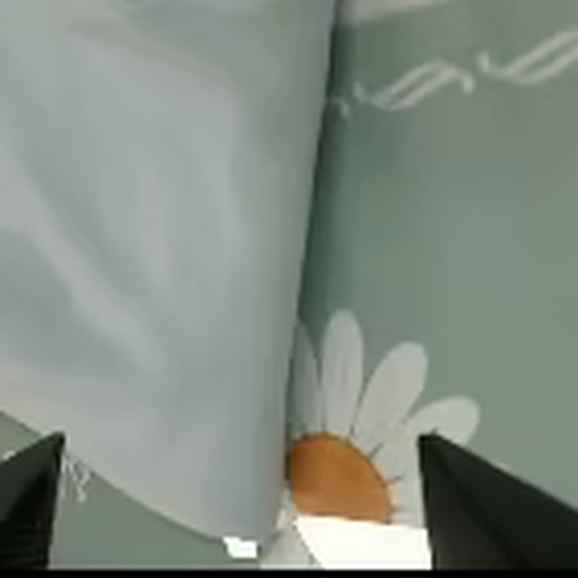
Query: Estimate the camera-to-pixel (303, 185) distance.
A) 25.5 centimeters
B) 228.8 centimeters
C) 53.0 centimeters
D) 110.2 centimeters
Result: A) 25.5 centimeters
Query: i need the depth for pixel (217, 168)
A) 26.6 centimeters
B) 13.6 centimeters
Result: A) 26.6 centimeters
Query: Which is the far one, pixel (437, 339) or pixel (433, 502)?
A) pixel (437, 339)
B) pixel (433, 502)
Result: A) pixel (437, 339)
